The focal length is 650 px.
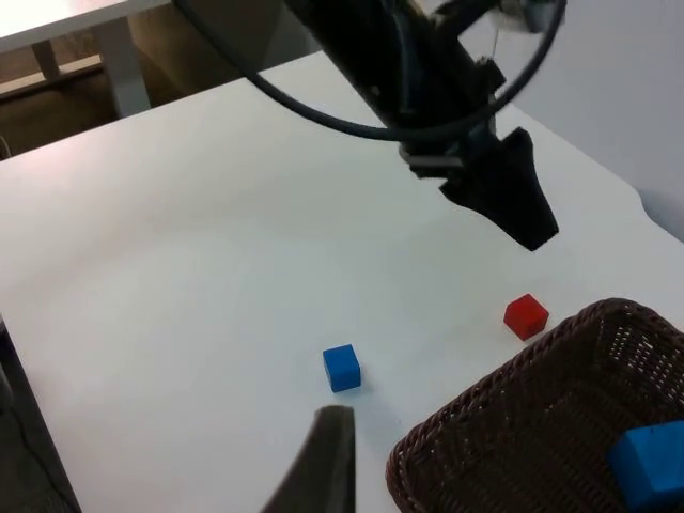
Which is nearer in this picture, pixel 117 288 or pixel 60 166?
pixel 117 288

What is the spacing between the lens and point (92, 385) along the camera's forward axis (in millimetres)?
600

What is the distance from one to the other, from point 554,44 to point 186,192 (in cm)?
47.8

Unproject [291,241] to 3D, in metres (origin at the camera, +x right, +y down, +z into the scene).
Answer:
(-0.056, -0.038, 0.726)

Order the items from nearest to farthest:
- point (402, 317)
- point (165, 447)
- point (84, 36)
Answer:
1. point (165, 447)
2. point (402, 317)
3. point (84, 36)

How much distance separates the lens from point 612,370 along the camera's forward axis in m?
0.59

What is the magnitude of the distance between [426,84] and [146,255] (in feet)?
1.48

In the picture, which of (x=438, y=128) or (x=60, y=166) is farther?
(x=60, y=166)

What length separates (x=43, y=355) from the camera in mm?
622

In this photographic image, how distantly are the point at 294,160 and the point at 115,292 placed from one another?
10.92 inches

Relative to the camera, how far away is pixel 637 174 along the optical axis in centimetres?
77.8

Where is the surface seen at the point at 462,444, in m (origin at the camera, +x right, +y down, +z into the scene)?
(0.096, 0.134, 0.519)

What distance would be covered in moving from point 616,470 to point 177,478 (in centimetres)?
35.5

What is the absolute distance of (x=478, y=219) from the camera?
752 mm

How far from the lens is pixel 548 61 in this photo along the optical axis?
81.5cm

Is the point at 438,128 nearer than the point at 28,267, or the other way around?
the point at 438,128

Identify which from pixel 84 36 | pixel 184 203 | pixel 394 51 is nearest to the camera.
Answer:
pixel 394 51

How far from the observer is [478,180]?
1.162 ft

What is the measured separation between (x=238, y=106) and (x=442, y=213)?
1.091ft

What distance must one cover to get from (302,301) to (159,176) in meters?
0.27

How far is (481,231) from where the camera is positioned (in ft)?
2.43

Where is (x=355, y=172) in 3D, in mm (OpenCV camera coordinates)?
(18, -128, 807)

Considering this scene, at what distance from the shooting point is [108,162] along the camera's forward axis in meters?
0.81
